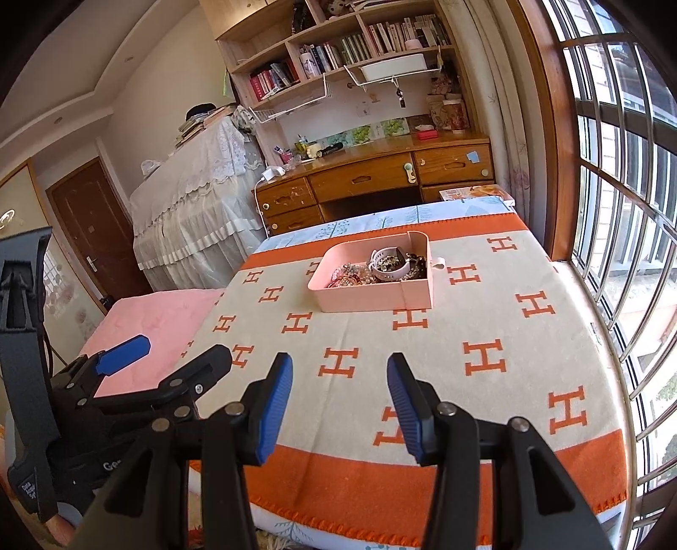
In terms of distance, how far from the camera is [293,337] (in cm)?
38.0

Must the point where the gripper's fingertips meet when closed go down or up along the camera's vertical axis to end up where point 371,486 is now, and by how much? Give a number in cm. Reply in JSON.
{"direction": "down", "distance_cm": 14.0}

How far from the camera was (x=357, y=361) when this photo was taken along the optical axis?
1.012 ft

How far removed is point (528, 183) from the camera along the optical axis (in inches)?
30.90

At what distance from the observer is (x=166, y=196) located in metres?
1.504

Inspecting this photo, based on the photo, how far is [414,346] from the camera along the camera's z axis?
0.967ft

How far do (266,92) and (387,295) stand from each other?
61.82 inches

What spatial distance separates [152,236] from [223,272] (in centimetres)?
79.4

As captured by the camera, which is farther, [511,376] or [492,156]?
[492,156]

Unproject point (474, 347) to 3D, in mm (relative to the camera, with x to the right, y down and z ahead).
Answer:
(154, 64, 262)

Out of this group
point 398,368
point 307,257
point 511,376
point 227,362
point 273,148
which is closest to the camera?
point 398,368

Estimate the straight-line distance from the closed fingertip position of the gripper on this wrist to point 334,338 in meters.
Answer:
0.224

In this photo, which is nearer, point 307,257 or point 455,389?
point 455,389

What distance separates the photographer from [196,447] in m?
0.059

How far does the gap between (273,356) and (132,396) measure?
0.930 feet

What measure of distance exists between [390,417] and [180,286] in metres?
2.057

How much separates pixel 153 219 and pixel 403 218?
2011 mm

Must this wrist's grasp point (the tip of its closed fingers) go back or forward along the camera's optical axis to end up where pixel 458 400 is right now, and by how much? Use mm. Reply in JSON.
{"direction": "forward", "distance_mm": 93}

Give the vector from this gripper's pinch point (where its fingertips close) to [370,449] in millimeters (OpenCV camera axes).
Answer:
(29, 116, 87)

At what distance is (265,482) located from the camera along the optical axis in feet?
0.693

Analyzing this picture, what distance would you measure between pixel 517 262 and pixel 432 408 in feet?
1.200

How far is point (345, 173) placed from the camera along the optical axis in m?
1.084

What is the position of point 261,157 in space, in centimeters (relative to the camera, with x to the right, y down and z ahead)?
(-48.0, -82.5, 139.2)

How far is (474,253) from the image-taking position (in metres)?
0.386

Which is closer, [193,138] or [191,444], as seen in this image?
[191,444]

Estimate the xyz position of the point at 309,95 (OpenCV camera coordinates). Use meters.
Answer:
(-0.188, -1.222, 1.267)

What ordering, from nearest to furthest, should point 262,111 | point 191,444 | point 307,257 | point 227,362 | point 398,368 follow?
1. point 191,444
2. point 398,368
3. point 227,362
4. point 307,257
5. point 262,111
